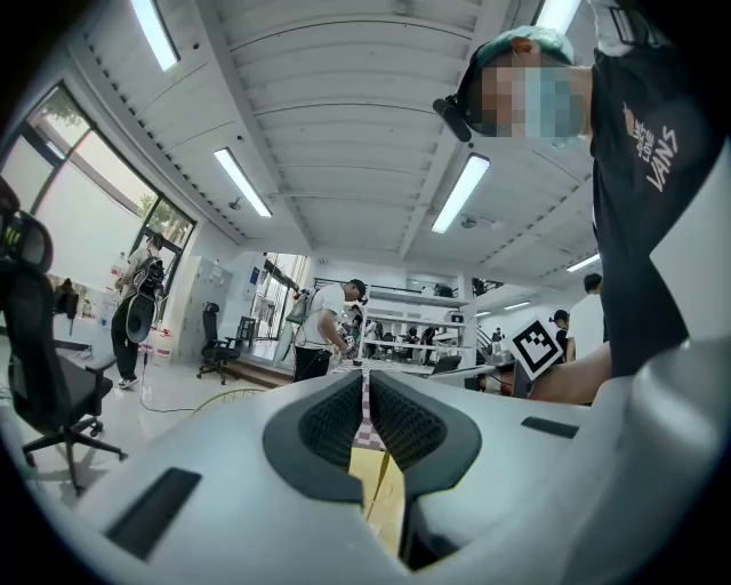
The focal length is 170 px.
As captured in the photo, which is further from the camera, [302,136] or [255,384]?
[255,384]

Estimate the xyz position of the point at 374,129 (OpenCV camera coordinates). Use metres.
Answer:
(0.071, -1.717, 1.445)

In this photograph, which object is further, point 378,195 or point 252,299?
point 252,299

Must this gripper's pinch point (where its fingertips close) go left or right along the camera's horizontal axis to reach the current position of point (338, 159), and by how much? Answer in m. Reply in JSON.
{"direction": "left", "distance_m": 0.370}

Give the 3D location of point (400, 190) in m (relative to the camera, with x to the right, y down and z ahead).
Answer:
(0.475, -1.447, 2.264)

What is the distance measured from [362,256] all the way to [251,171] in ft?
9.206

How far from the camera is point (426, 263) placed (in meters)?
4.006

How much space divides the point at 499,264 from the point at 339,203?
3759mm

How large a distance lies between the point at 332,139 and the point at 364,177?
2.184 feet

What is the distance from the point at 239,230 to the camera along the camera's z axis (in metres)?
3.680

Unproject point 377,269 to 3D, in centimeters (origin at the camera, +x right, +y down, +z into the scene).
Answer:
(36.9, -77.4, 623.7)

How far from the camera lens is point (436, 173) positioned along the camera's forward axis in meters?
1.744

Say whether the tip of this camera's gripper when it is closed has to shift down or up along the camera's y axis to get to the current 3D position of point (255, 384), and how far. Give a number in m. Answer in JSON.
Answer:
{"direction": "down", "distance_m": 1.553}

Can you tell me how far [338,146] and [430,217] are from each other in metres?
1.817

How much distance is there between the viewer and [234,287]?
4.069 m

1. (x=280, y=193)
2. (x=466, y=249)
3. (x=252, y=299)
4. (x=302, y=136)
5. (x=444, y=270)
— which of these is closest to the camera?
(x=302, y=136)

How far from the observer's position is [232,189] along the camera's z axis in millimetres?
2331

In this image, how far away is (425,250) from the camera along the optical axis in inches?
150.74

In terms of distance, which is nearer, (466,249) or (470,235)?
(470,235)

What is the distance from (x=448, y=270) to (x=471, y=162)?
2.940 meters

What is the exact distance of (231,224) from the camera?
11.164 ft

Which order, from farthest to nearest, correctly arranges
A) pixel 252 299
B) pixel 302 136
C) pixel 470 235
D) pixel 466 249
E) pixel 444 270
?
pixel 252 299 → pixel 444 270 → pixel 466 249 → pixel 470 235 → pixel 302 136

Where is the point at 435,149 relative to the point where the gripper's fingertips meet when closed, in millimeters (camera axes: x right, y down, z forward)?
(768, -1659, 1449)

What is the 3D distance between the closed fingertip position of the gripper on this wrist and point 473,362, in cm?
393.1

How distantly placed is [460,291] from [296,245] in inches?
163.93

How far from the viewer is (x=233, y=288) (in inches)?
158.09

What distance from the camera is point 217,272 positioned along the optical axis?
2.847 m
